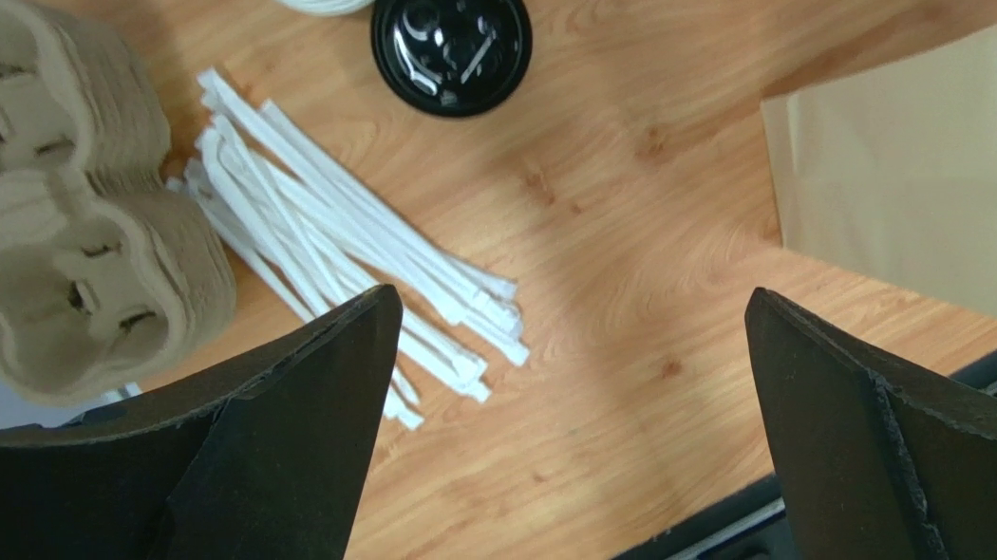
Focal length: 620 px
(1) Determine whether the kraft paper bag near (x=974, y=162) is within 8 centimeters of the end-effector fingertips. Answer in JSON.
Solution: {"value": false}
